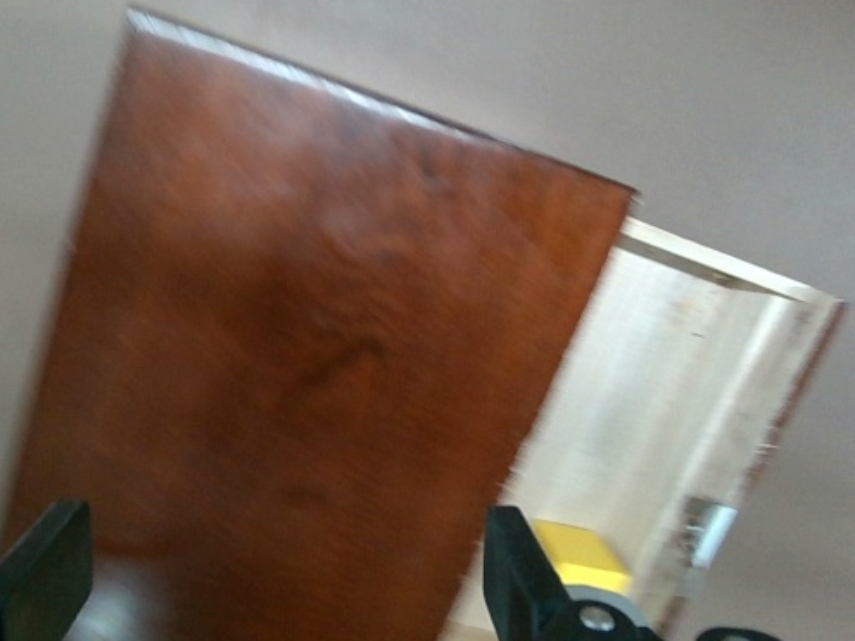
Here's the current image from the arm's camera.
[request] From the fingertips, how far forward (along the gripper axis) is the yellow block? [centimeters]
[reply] 26.2 cm
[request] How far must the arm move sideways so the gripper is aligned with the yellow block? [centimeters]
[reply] 17.4 cm to the right
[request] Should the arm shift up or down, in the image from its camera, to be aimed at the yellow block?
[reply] down
